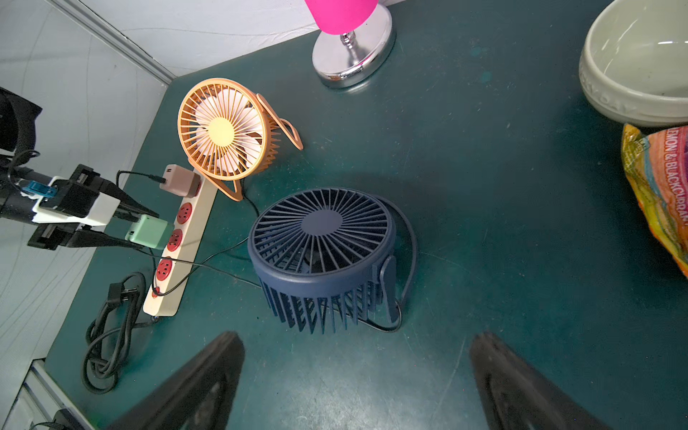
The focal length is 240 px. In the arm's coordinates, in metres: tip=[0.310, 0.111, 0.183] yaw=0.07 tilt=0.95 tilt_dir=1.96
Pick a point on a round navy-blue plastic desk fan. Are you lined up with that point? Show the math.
Round navy-blue plastic desk fan: at (319, 237)
Where the gripper would land if lowered straight down: (422, 335)
Gap right in the image ~ -0.062 m
Gap up in the image ~ 0.072 m
Image right, in the arm's axes = (cos(yaw), sin(yaw)) = (cos(0.07), sin(0.07)) = (0.998, 0.070)
Image up, in the arm's axes = (-sin(yaw), cos(yaw)) = (-0.070, 0.998)
Move = gap right * image right + gap up * image up = -0.062 * (0.998, 0.070) + 0.072 * (-0.070, 0.998) = (-0.067, 0.068) m
New position = tip + move = (0.310, 0.111) + (-0.067, 0.068) = (0.243, 0.179) m
Length of the move = sqrt((-0.067)**2 + 0.068**2) = 0.095 m
Lined up (within 0.02 m)? 0.095 >= 0.02, so no
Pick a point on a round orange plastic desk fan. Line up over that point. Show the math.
Round orange plastic desk fan: at (224, 130)
Where the gripper would land if lowered straight down: (422, 335)
Gap right in the image ~ -0.242 m
Gap up in the image ~ 0.248 m
Image right, in the arm's axes = (cos(yaw), sin(yaw)) = (cos(0.07), sin(0.07)) = (0.998, 0.070)
Image up, in the arm's axes = (-sin(yaw), cos(yaw)) = (-0.070, 0.998)
Move = gap right * image right + gap up * image up = -0.242 * (0.998, 0.070) + 0.248 * (-0.070, 0.998) = (-0.259, 0.231) m
New position = tip + move = (0.310, 0.111) + (-0.259, 0.231) = (0.051, 0.342) m
Length of the move = sqrt((-0.259)**2 + 0.231**2) = 0.347 m
Lined up to begin with (within 0.02 m)? 0.347 >= 0.02, so no
